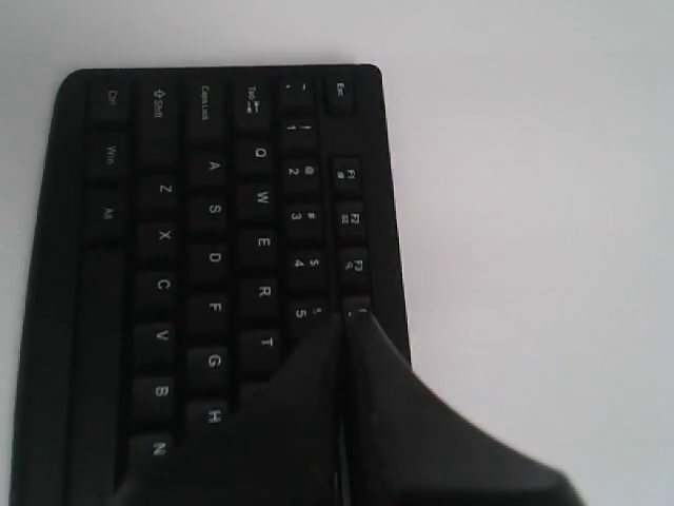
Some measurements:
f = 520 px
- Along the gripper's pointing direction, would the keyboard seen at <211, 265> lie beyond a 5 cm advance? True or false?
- true
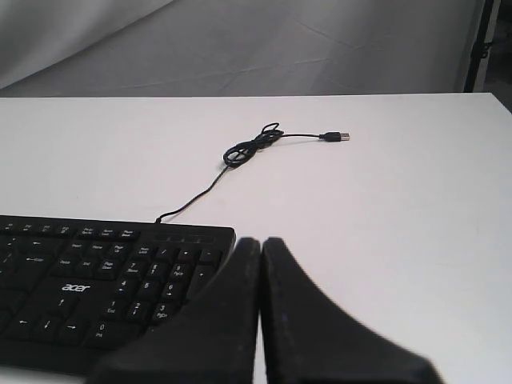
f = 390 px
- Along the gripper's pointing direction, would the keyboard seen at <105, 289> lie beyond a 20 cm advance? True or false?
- false
